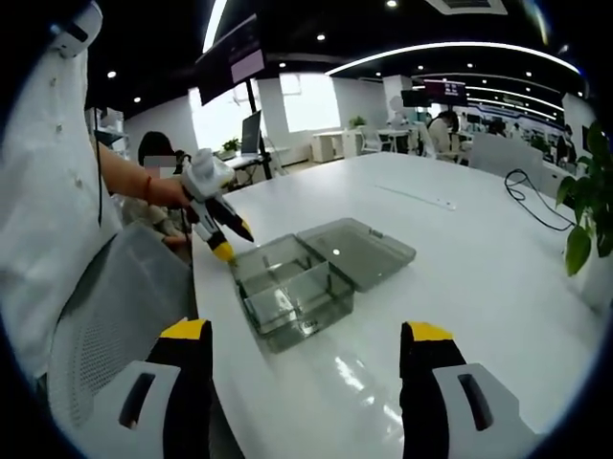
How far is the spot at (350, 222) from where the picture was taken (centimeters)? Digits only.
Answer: 37.0
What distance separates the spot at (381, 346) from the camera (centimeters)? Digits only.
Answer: 18.1
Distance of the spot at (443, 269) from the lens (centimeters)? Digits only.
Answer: 25.6
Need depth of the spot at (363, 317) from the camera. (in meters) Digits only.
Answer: 0.220
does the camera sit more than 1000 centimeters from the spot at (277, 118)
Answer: no
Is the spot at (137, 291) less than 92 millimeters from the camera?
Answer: no
